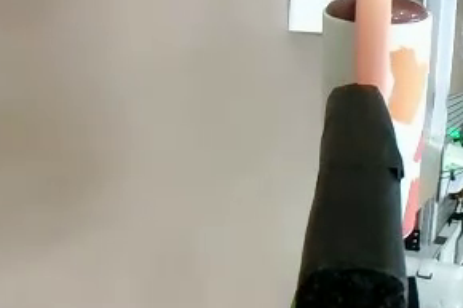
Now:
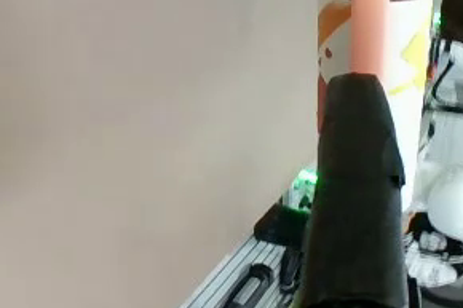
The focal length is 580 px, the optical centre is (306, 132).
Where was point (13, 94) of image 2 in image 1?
[154, 156]
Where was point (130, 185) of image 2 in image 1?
[232, 254]
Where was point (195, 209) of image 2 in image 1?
[279, 286]
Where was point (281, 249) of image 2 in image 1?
out of view
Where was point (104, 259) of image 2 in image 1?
out of view
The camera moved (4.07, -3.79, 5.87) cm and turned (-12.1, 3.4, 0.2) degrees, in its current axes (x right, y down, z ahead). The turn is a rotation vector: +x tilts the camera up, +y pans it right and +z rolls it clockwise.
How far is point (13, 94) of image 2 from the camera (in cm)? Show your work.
Match in image 1: (154, 156)
Lens distortion: too large to triangulate
Depth by eye ≈ 28.1 cm
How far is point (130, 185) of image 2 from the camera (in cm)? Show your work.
Match in image 1: (232, 254)
Lens distortion: too large to triangulate
Depth by eye ≈ 40.5 cm
